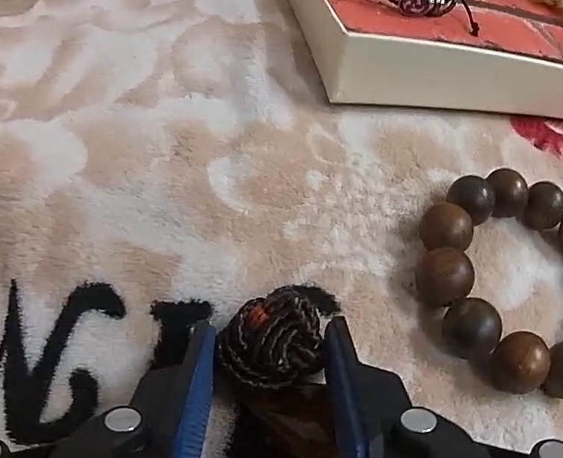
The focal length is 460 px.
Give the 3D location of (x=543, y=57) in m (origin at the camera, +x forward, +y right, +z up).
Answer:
(0.266, 0.181, 0.116)

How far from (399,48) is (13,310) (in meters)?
0.17

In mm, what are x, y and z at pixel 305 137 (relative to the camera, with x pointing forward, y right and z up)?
(184, 10, 37)

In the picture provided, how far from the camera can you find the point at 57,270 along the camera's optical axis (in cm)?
13.3

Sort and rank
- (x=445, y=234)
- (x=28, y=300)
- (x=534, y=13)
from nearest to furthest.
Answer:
1. (x=28, y=300)
2. (x=445, y=234)
3. (x=534, y=13)

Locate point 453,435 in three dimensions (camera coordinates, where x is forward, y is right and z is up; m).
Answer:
(0.073, 0.031, -0.037)

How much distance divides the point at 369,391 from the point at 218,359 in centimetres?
4.6

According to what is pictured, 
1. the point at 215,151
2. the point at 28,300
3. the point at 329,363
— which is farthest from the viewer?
the point at 215,151

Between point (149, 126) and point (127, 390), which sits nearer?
point (127, 390)

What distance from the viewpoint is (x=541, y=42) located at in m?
0.28

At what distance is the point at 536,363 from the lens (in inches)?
4.72

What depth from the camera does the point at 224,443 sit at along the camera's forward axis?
0.11 meters

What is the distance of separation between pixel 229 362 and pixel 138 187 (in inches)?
2.93

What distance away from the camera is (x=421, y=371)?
0.13 m

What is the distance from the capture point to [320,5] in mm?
188

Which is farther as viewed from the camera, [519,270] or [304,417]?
[519,270]

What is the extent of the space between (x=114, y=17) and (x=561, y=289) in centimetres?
25.7

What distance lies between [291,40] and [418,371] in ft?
0.55

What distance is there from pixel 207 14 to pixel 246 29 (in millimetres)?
28

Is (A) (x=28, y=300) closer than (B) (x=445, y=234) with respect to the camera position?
Yes

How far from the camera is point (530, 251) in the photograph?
166mm

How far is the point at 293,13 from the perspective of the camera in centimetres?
23.5

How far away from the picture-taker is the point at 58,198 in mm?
150
